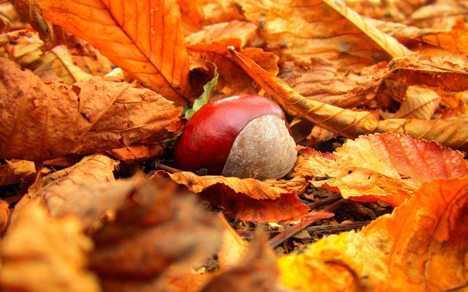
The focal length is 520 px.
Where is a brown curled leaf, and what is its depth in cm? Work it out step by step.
Position in the image: (244, 197)
Edge pixels: (156, 173), (306, 212)
Span in the image = √((306 - 156)² + (212 - 173)²) = 155 px
Physical span ≈ 4.0 cm
Distance from the camera = focal length · physical span / span in the image = 520 · 4.0 / 155 = 13.4 cm
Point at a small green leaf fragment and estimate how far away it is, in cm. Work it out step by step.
Position in the image: (203, 96)
Edge pixels: (187, 119), (217, 72)
Span in the image = √((217 - 187)² + (119 - 72)²) = 56 px
Physical span ≈ 1.9 cm
Distance from the camera = focal length · physical span / span in the image = 520 · 1.9 / 56 = 17.6 cm
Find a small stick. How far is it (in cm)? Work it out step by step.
Position in the image: (303, 224)
Edge pixels: (268, 244), (345, 199)
Span in the image = √((345 - 268)² + (244 - 199)²) = 89 px
Physical span ≈ 2.2 cm
Distance from the camera = focal length · physical span / span in the image = 520 · 2.2 / 89 = 12.9 cm
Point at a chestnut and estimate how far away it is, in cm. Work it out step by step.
Position in the image: (238, 139)
Edge pixels: (177, 142), (292, 138)
Span in the image = √((292 - 177)² + (142 - 138)²) = 115 px
Physical span ≈ 3.3 cm
Distance from the camera = focal length · physical span / span in the image = 520 · 3.3 / 115 = 14.9 cm
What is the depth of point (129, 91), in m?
0.15
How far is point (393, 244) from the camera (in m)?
0.12
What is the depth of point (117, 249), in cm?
9.0
